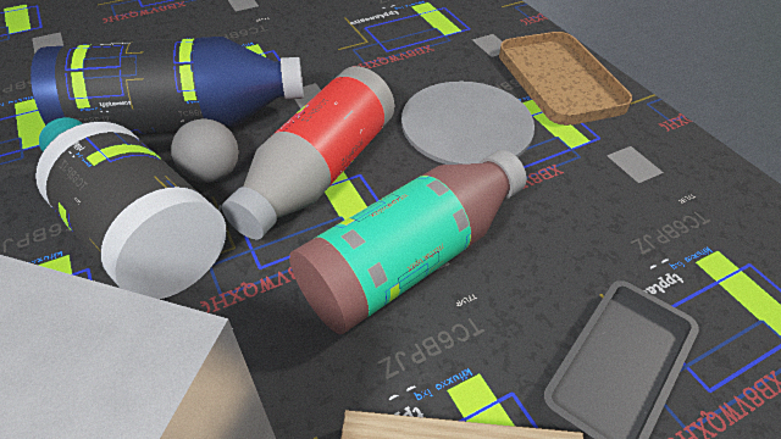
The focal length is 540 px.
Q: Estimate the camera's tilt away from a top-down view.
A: 42°.
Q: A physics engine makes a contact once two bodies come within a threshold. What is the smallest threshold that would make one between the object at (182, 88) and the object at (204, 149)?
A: 1 cm.
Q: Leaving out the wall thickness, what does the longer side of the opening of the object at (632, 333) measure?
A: 9 cm.
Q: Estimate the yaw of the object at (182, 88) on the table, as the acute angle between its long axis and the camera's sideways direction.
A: 8°.
